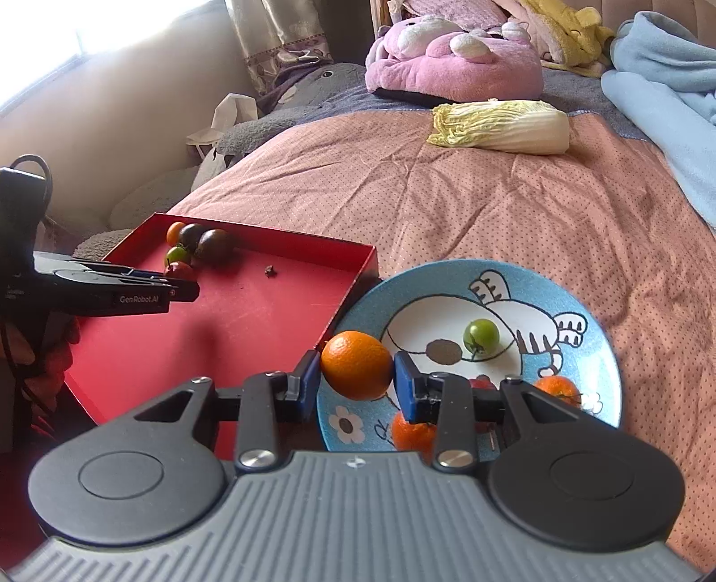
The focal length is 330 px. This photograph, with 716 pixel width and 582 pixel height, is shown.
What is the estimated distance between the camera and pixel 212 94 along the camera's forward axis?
1241mm

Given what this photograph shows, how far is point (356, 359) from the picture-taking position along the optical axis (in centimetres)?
12.9

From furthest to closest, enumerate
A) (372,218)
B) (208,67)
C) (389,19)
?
1. (208,67)
2. (389,19)
3. (372,218)

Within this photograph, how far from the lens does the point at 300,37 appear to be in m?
1.214

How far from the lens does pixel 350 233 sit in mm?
343

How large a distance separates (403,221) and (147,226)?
1.117 ft

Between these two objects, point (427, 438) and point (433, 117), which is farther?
point (433, 117)

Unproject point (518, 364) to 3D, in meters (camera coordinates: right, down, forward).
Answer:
(0.116, 0.060, 0.217)

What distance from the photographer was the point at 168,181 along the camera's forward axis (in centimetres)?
103.0

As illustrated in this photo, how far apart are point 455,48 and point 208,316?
53.5 cm

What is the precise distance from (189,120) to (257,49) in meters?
0.483

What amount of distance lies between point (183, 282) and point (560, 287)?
302mm

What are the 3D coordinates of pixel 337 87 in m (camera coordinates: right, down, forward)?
(-0.079, -0.757, 1.154)

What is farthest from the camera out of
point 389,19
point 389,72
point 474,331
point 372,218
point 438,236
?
point 389,19

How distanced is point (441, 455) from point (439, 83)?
581 mm

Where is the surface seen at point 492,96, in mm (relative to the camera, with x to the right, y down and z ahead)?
(222, -304, 460)

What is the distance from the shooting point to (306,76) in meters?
1.208

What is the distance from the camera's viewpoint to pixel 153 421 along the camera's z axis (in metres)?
0.065

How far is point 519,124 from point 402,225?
8.96 inches

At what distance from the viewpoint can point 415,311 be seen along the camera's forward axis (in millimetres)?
256

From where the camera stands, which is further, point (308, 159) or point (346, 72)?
point (346, 72)

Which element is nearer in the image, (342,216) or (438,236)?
(438,236)

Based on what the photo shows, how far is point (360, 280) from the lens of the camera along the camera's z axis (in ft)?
0.830
